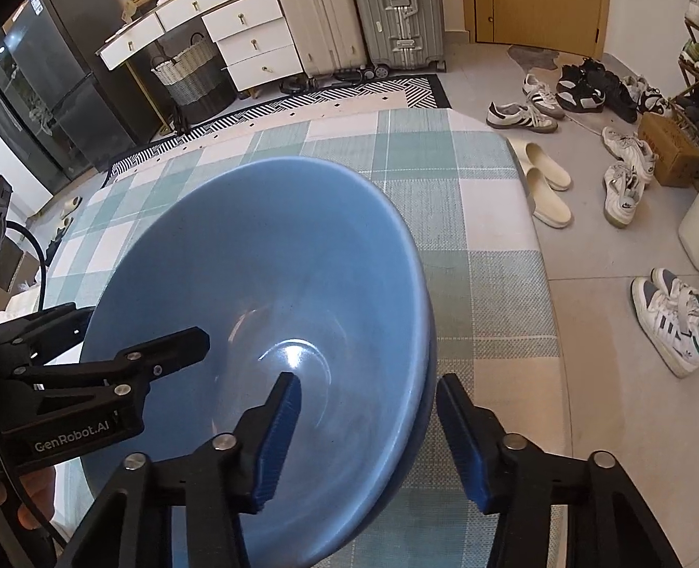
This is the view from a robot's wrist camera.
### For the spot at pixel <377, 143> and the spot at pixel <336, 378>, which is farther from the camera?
spot at pixel <377, 143>

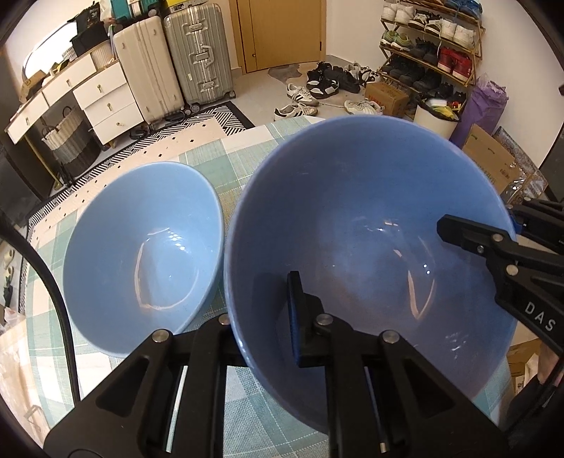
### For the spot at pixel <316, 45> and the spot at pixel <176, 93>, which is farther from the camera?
spot at pixel <316, 45>

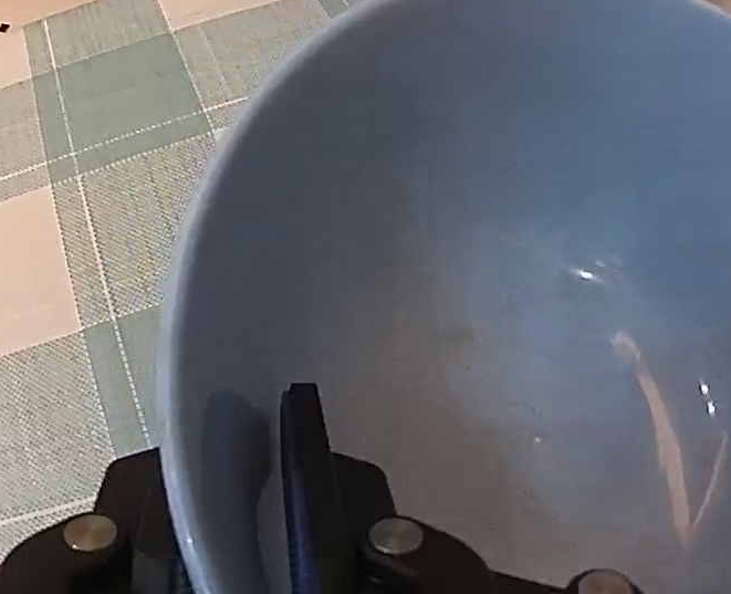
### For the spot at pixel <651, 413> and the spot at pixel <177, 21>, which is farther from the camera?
spot at pixel <177, 21>

